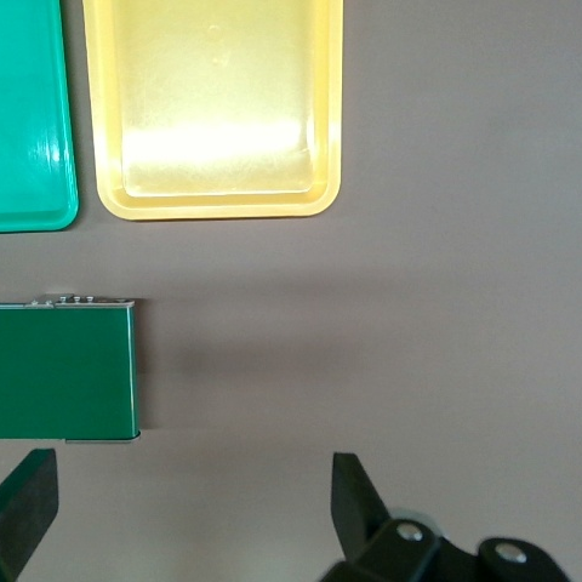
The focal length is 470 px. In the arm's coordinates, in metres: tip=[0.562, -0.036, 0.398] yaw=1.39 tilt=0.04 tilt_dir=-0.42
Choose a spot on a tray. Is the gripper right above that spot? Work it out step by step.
Tray: pixel (217, 93)
Where the gripper would land: (220, 291)
Error right in the picture ≈ -0.001 m
Error up in the picture ≈ 0.221 m
Picture right, in the arm's axes = (cos(yaw), sin(yaw)) = (cos(1.39), sin(1.39)) = (0.180, 0.984)
Picture up, in the arm's axes = (-sin(yaw), cos(yaw)) = (-0.984, 0.180)
Move = error right * picture right + error up * picture up = -0.001 * (0.180, 0.984) + 0.221 * (-0.984, 0.180) = (-0.218, 0.039) m
Target = tip + move = (0.562, -0.036) + (-0.218, 0.039) = (0.344, 0.003) m
Length of the move = sqrt((-0.218)^2 + 0.039^2) = 0.221 m
Lined up (within 0.02 m)? 0.221 >= 0.02, so no
